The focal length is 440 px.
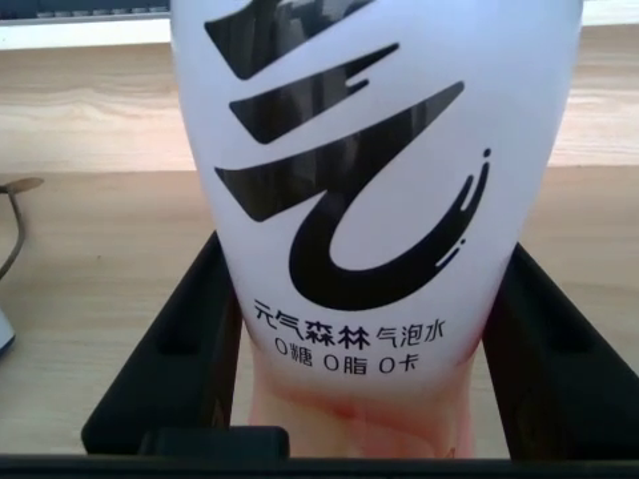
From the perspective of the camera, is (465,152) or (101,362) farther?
(101,362)

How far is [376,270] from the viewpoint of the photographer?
7.4cm

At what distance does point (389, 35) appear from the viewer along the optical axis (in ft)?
0.183

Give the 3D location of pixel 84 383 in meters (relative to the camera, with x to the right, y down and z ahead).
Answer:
(-0.141, 0.087, 0.266)

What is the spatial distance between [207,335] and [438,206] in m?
0.049

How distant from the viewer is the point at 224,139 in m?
0.069

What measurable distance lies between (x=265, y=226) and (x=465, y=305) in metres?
0.041

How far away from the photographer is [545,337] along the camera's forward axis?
0.081m

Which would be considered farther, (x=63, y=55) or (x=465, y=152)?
(x=63, y=55)

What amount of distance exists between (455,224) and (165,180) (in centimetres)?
50.5

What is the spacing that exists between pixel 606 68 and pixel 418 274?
0.483 m

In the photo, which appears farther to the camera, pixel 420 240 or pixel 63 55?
pixel 63 55

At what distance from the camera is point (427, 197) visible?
0.068 m

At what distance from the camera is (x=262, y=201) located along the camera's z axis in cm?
7.2

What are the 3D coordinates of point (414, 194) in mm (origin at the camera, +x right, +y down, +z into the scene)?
(15, -7, 67)

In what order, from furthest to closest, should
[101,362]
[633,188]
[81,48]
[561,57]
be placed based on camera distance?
1. [81,48]
2. [633,188]
3. [101,362]
4. [561,57]

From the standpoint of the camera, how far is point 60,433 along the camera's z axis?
9.39 inches

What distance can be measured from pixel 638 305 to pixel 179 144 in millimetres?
485

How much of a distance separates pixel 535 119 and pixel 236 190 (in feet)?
0.159

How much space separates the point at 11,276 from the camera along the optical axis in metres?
0.375

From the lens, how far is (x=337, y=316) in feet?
0.264

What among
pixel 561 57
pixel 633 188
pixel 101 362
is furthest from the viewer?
pixel 633 188

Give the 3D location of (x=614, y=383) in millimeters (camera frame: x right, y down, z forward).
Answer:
(48, 24, 71)
